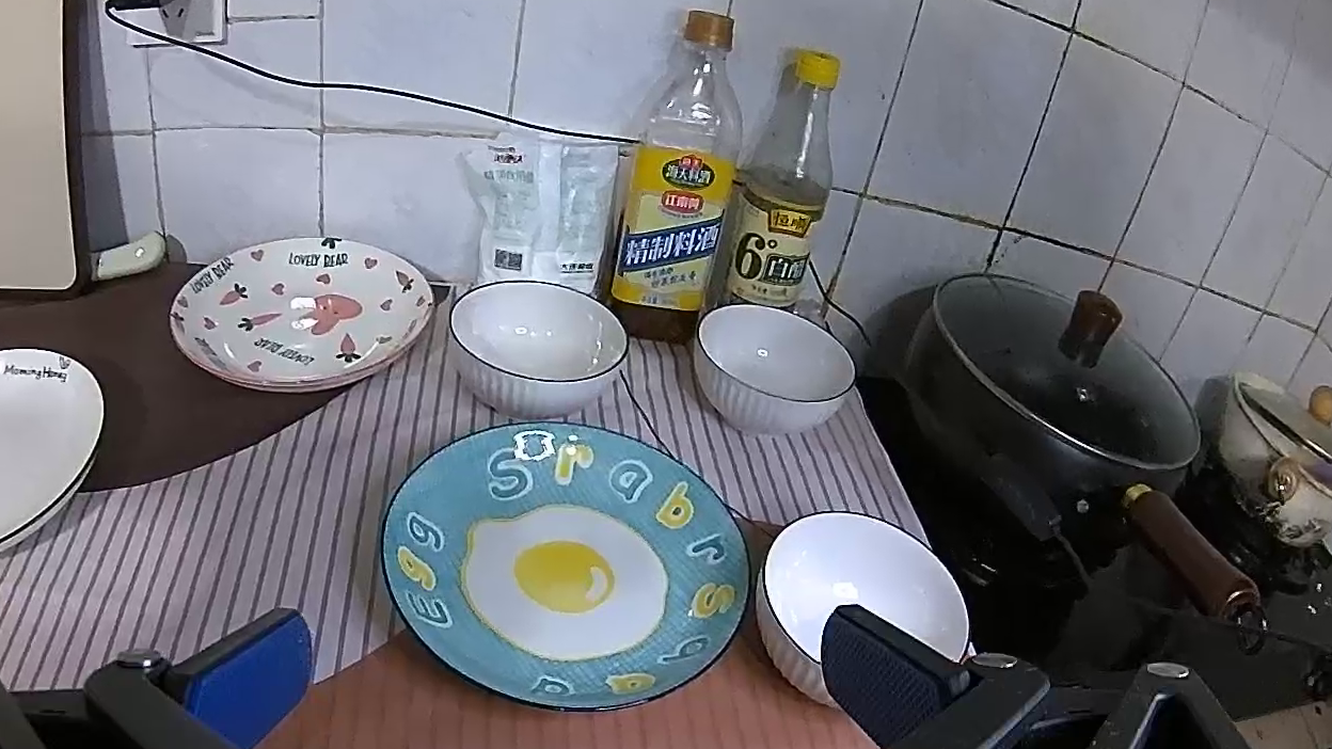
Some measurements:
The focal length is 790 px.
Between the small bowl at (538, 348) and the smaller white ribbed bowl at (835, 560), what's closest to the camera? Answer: the smaller white ribbed bowl
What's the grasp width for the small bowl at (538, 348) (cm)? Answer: 11.7 centimeters
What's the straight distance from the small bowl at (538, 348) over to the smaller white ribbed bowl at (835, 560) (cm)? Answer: 26.0 centimeters
